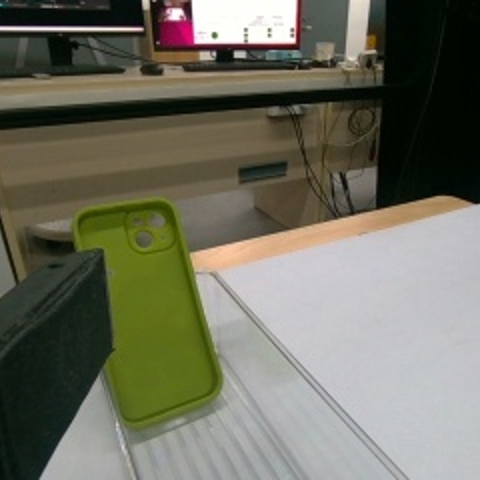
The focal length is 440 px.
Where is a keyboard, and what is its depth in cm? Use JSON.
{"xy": [59, 71], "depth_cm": 143.1}
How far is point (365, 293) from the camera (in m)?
0.444
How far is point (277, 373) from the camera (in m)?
0.264
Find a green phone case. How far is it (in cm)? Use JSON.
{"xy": [165, 373], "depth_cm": 30.0}
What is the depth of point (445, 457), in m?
0.272
